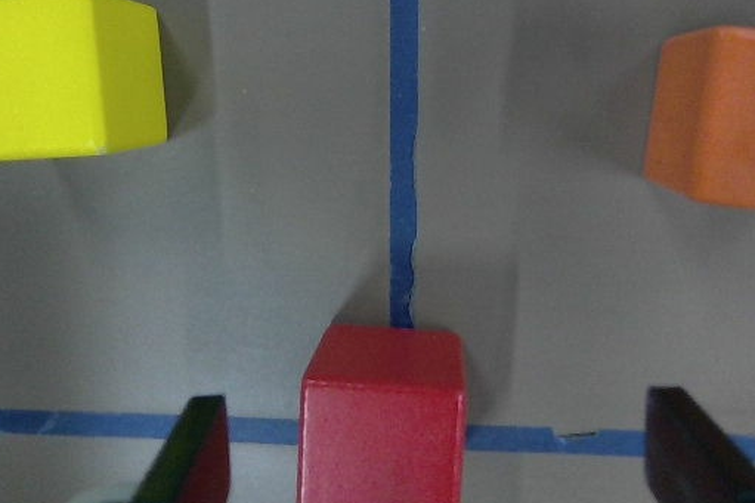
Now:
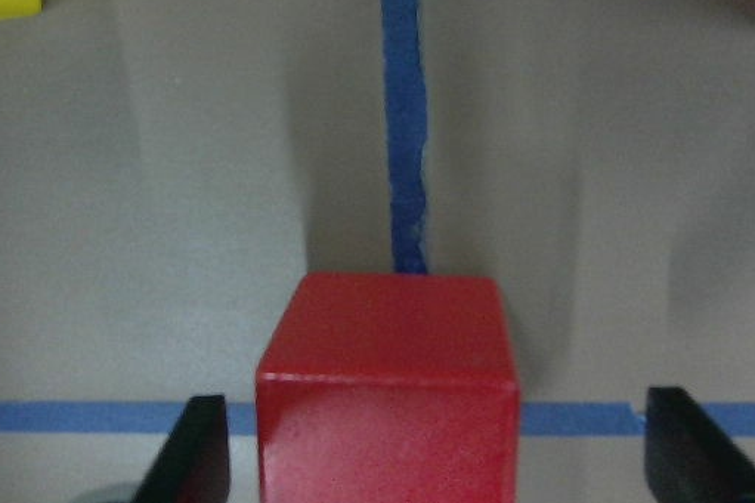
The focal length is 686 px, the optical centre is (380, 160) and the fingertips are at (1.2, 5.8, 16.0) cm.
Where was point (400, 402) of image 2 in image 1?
[390, 402]
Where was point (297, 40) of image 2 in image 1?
[333, 168]
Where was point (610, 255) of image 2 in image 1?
[538, 322]
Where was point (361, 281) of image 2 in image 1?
[367, 330]
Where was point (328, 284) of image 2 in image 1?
[345, 331]
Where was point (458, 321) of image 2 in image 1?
[430, 358]
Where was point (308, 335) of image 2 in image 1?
[331, 359]
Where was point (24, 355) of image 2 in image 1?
[122, 379]
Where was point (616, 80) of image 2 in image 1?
[541, 206]
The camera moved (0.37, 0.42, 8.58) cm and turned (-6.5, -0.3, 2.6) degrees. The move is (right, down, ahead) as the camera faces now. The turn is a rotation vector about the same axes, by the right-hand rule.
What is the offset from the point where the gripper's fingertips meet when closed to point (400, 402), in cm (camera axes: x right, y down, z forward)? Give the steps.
Match in image 1: (390, 402)
Lens distortion: small
With the camera's turn undone = (390, 402) rotated by (6.5, 0.3, -2.6) degrees = (402, 317)
Disparity in y = 317 - 402 = -85 px
Pixels from centre = 317 - 160 = 157 px
Depth = (focal length * move down - pixels from centre * move ahead) / disparity = (686 * 0.42 - 157 * 8.58) / (-85) = (288.12 - 1347.06) / (-85) = -1058.94 / (-85) = 12.5 cm
Right of the camera = (x - centre x) * depth / focal length = (400 - 380) * 12.5 / 686 = 0.4 cm
Down from the camera = (y - centre y) * depth / focal length = (402 - 160) * 12.5 / 686 = 4.4 cm
Offset = (right, down, depth) - fingertips = (0.4, 4.4, 12.5) - (1.2, 5.8, 16.0) = (-0.8, -1.4, -3.5) cm
Between the fingers? maybe
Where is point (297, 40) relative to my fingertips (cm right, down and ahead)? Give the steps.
Match in image 1: (333, 168)
Lens distortion: small
With the camera's turn undone = (333, 168) rotated by (6.5, 0.3, -2.6) degrees = (335, 92)
Disparity in y = 92 - 40 = 52 px
Pixels from centre = 92 - 160 = -68 px
Depth = (focal length * move down - pixels from centre * move ahead) / disparity = (686 * 0.42 - (-68) * 8.58) / 52 = (288.12 - (-583.44)) / 52 = 871.56 / 52 = 16.8 cm
Right of the camera = (x - centre x) * depth / focal length = (297 - 380) * 16.8 / 686 = -2.0 cm
Down from the camera = (y - centre y) * depth / focal length = (40 - 160) * 16.8 / 686 = -2.9 cm
Offset = (right, down, depth) - fingertips = (-2.0, -2.9, 16.8) - (1.2, 5.8, 16.0) = (-3.2, -8.7, 0.8) cm
Between the fingers? no
